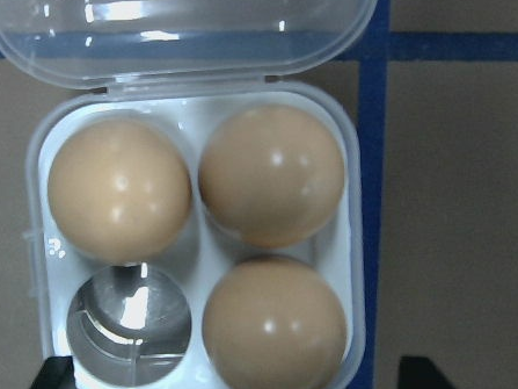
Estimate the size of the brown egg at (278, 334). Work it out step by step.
True span ≈ 4.1 cm
Edge pixels: (222, 278), (327, 383)
Span in pixels = √((327 - 222)² + (383 - 278)²) = 148 px
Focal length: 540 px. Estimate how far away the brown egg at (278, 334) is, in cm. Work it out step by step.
Depth = focal length · true span / span in pixels = 540 · 4.1 / 148 = 15.0 cm
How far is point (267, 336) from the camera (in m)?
0.14
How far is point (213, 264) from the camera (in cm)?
17.3
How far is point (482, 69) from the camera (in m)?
0.19
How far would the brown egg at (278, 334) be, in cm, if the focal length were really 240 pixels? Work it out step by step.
Depth = focal length · true span / span in pixels = 240 · 4.1 / 148 = 6.6 cm
